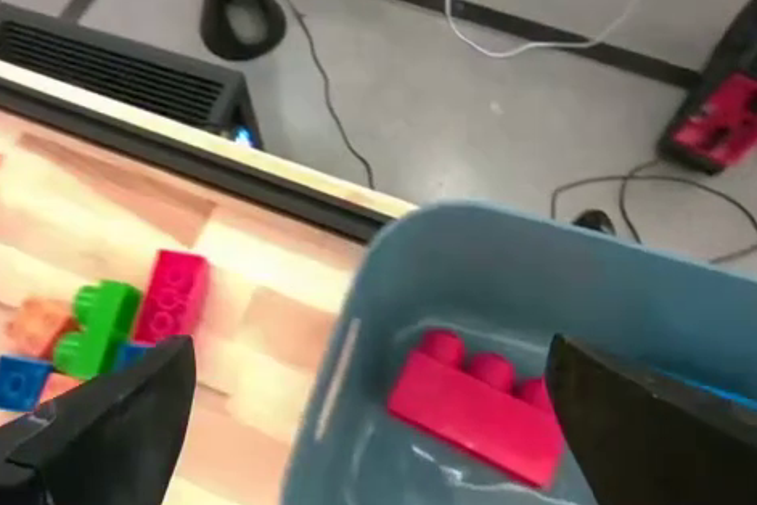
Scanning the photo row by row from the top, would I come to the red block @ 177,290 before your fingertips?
Yes.

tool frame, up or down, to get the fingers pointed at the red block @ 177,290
Down.

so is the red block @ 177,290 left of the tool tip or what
Yes.

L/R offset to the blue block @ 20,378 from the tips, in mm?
Left: 205 mm.

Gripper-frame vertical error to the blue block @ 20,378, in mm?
Down: 119 mm.

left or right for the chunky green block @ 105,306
Left.

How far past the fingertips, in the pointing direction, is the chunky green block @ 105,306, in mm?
198 mm.

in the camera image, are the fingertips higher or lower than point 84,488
Higher.

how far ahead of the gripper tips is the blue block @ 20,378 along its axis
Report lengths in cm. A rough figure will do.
18 cm.

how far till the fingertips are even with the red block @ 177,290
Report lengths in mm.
216 mm.

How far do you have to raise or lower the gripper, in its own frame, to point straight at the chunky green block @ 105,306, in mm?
Down: 77 mm.

